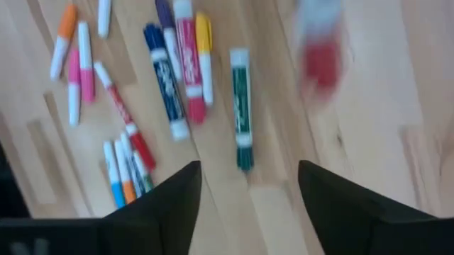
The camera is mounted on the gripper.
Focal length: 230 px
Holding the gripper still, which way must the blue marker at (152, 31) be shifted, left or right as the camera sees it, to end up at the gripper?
right
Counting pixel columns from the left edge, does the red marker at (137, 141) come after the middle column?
no
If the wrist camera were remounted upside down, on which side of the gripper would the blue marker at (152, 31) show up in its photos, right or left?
right
